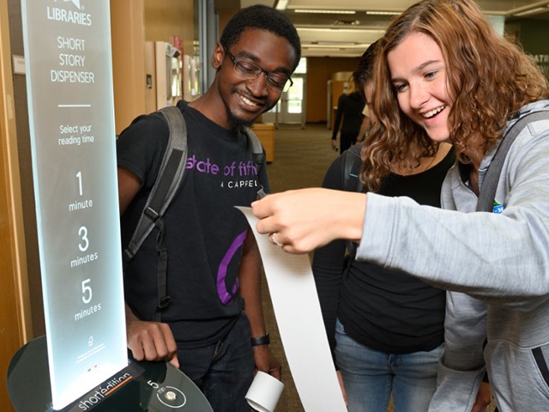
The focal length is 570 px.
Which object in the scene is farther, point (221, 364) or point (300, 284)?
point (221, 364)

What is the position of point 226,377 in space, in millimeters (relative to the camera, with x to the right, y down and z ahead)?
(-121, 435, 1466)

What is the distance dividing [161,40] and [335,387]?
140 inches

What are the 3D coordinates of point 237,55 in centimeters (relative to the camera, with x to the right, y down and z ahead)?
(-10, -39, 146)

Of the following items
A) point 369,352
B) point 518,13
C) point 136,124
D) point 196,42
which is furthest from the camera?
point 518,13

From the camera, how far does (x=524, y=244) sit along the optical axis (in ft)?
1.99

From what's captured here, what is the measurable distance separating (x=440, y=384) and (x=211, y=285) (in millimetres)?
603

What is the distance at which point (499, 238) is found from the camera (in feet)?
1.98

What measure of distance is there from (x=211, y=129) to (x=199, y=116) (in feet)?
0.15

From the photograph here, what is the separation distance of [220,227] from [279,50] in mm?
479

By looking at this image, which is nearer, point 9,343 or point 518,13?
point 9,343

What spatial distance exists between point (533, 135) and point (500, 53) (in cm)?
22

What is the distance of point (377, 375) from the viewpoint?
163 cm

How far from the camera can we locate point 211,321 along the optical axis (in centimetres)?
140

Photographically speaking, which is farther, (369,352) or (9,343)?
(369,352)

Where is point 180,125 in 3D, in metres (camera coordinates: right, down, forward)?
(-0.22, -0.19, 1.35)

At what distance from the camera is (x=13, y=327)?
139 centimetres

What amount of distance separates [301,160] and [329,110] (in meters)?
12.3

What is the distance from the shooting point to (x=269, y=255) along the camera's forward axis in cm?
74

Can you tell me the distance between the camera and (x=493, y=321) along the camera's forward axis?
105 cm

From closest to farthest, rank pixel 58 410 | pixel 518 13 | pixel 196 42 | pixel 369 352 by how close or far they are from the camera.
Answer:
pixel 58 410
pixel 369 352
pixel 196 42
pixel 518 13

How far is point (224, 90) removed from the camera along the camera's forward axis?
1452 mm

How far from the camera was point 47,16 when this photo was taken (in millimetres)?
681
